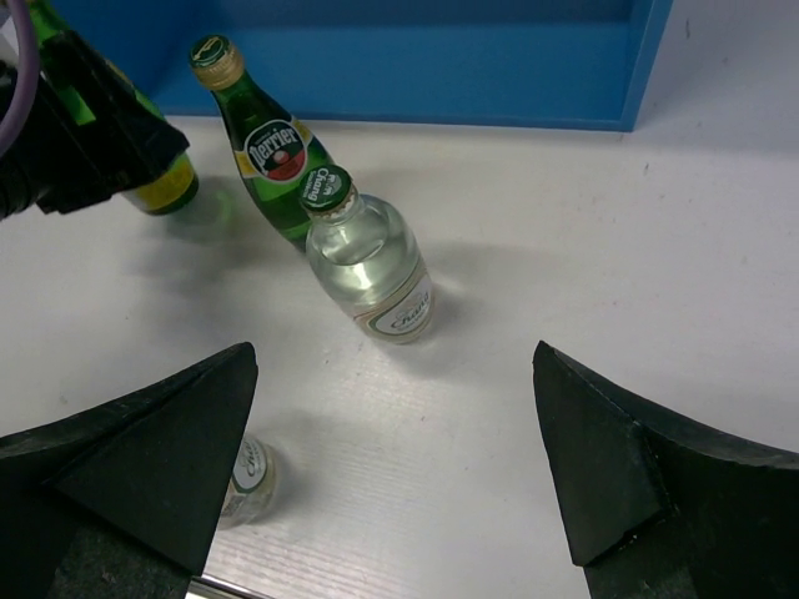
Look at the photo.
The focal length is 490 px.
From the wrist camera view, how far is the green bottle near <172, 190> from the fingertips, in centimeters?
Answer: From the end effector fingertips to the green bottle near <172, 190> it is 36.2 centimeters.
